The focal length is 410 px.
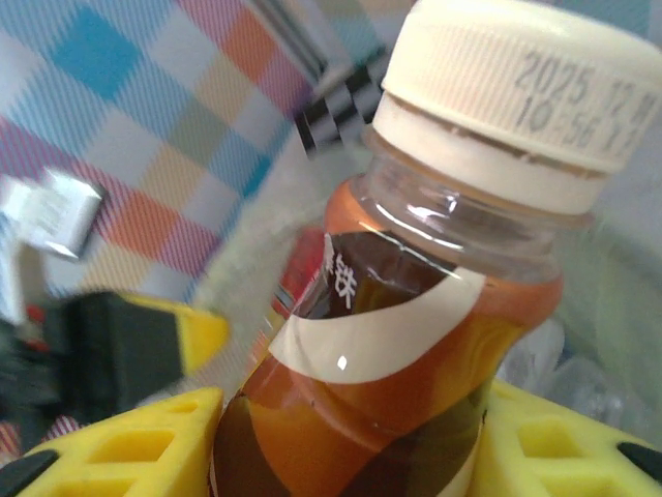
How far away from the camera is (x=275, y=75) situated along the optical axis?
0.743 m

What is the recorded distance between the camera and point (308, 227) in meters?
0.233

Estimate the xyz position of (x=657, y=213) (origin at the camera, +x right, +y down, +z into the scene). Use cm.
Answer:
(31.6, -3.4, 38.4)

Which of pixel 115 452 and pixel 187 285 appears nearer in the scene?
pixel 115 452

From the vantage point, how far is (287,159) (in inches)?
27.71

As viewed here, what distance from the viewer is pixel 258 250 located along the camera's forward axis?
9.36 inches

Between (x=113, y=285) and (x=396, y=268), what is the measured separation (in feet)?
2.209

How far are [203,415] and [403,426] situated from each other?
0.119 ft

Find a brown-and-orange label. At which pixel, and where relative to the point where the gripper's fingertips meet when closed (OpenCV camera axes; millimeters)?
[383,353], offset (7, -19, -31)

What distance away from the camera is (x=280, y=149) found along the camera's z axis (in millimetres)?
722

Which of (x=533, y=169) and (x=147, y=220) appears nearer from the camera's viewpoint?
(x=533, y=169)

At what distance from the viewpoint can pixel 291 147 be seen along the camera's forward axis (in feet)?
2.326

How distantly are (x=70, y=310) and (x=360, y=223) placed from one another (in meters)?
0.185

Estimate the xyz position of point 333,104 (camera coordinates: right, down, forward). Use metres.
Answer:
(0.011, -0.226, 0.628)

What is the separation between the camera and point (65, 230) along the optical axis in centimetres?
19.8

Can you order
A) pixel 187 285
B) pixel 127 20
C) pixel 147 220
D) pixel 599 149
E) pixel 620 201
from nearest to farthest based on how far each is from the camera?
pixel 599 149, pixel 620 201, pixel 127 20, pixel 147 220, pixel 187 285

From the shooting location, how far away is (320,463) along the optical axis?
6.4 cm
